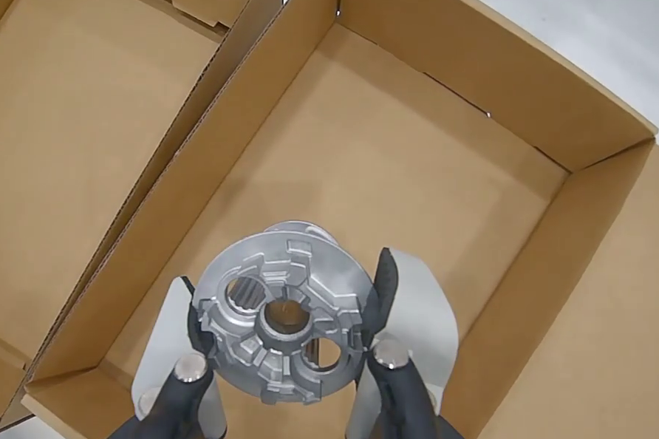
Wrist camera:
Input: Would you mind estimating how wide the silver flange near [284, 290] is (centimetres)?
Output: 5.3 cm
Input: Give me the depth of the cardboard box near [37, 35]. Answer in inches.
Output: 10.3 in
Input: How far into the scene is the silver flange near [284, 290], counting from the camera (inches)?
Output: 4.4 in
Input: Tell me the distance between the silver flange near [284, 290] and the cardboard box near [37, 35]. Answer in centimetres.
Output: 30.7 cm
